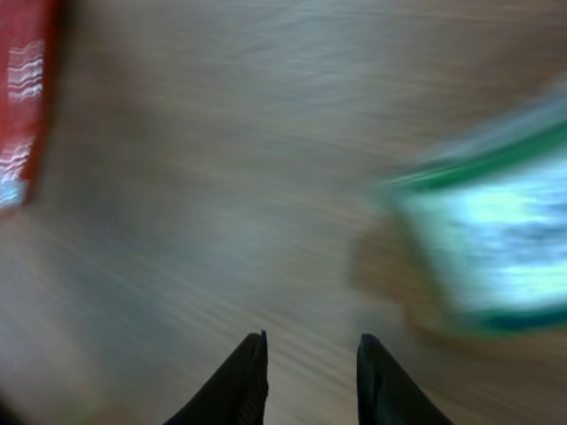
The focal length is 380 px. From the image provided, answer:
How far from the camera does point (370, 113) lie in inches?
3.64

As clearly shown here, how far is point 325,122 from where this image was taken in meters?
0.10

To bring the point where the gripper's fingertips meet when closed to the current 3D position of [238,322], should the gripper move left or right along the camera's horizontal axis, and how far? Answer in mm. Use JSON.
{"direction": "left", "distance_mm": 23}

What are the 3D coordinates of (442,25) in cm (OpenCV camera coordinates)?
(3.4, -4.0, 7.9)

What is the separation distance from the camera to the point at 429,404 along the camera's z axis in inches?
2.35

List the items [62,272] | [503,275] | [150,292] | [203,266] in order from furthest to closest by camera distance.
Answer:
[62,272], [150,292], [203,266], [503,275]

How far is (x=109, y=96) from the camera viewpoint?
14.8 centimetres

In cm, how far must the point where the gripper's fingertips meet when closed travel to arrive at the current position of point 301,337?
3.0

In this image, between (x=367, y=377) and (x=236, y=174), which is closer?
(x=367, y=377)

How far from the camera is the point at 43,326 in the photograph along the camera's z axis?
242 mm

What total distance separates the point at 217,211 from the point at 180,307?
51mm

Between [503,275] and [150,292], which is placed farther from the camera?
[150,292]

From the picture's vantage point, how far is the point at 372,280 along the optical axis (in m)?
0.10

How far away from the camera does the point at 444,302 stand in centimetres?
9.4

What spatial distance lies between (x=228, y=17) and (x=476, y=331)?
10.7 centimetres

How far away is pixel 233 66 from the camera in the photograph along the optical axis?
0.11 metres

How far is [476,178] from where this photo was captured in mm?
82

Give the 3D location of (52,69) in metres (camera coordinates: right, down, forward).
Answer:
(-0.092, -0.058, 0.160)

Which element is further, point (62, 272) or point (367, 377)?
point (62, 272)

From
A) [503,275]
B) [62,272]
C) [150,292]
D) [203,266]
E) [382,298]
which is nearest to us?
[503,275]

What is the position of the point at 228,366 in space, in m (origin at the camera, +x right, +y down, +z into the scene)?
(-0.010, 0.029, 0.074)

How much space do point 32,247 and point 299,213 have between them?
7.12 inches

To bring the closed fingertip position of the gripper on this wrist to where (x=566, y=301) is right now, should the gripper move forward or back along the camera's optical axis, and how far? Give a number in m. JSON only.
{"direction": "back", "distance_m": 0.017}

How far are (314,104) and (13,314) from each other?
10.50 inches

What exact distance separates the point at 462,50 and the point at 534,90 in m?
0.02

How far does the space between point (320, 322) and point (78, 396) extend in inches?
7.81

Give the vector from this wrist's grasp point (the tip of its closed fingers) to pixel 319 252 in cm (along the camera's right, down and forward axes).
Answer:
(0.4, -2.3, 1.7)
